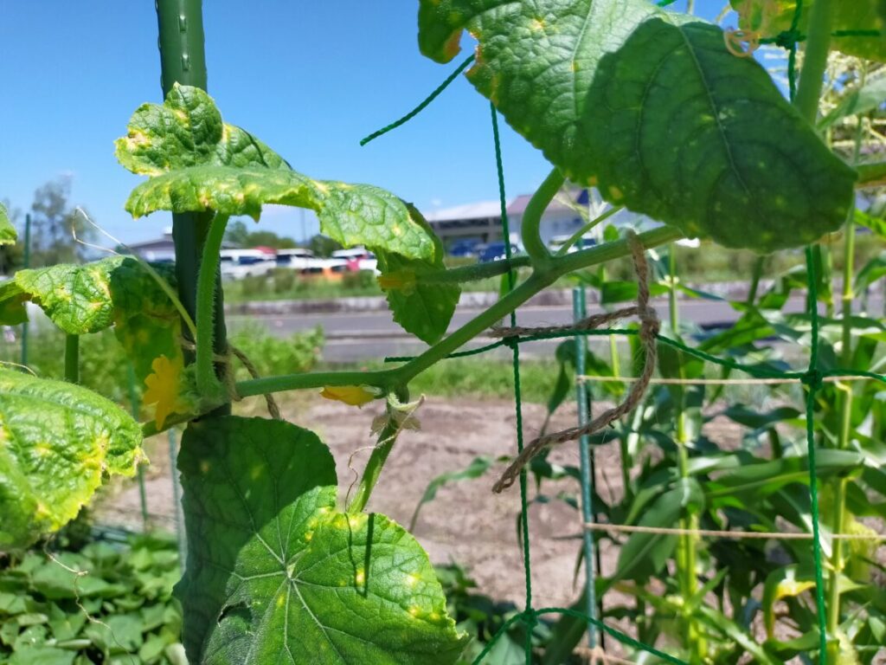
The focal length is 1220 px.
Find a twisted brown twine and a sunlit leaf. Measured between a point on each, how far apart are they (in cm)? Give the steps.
Twisted brown twine: pixel (588, 325), depth ≈ 46.9 cm
Sunlit leaf: pixel (249, 177), depth ≈ 41.8 cm
Gap in the image plane ≈ 13.2 cm
Depth gap = 46.9 - 41.8 = 5.1 cm
Straight-line distance = √(gap in the image plane² + depth gap²) = √(13.2² + 5.1²) = 14.2 cm
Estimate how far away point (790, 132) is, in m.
0.39
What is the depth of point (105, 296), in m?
0.48
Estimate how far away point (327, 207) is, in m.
0.42
